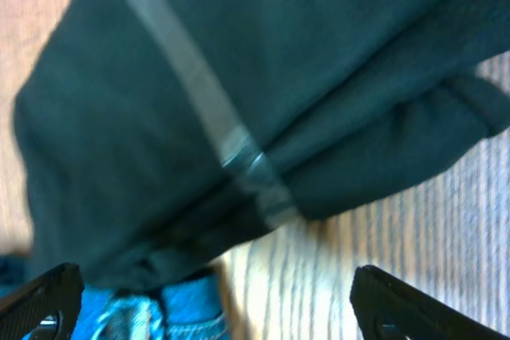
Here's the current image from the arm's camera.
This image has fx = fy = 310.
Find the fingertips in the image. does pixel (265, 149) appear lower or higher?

higher

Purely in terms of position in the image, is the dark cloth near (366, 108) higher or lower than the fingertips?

higher

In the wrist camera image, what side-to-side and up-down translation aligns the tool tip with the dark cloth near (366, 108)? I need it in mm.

right: 48; up: 48

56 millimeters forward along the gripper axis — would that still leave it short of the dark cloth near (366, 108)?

no

